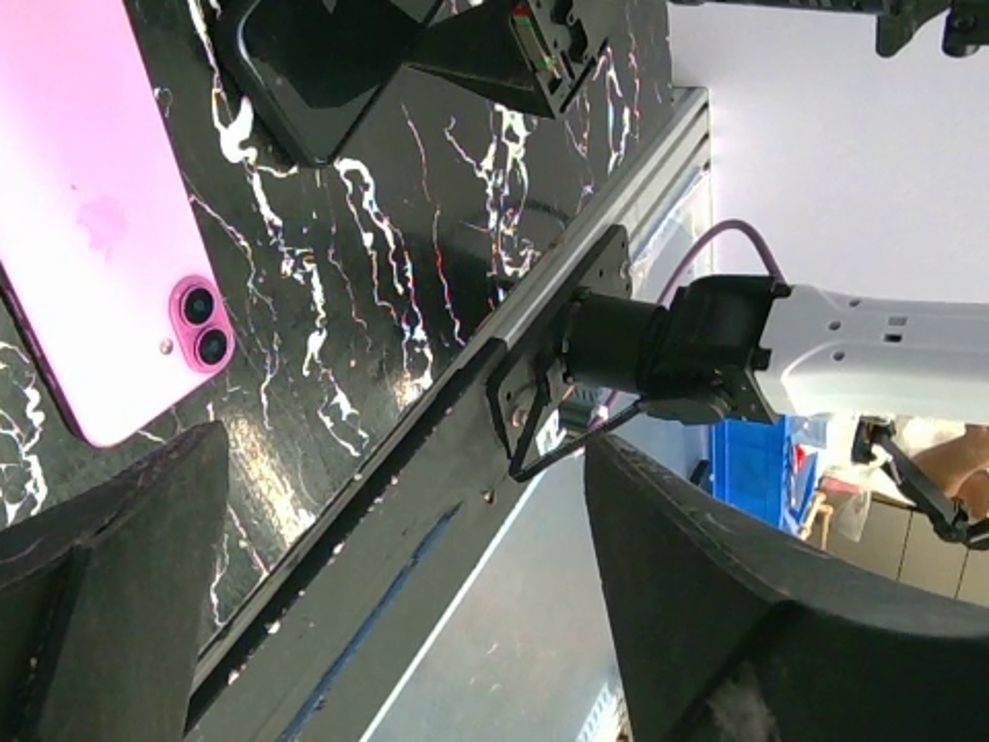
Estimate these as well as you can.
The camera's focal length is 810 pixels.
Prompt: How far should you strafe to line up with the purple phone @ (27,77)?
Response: 11.4 cm left.

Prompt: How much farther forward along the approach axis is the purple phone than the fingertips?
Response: Around 12.8 cm.

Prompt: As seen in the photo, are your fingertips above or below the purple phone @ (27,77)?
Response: Below.

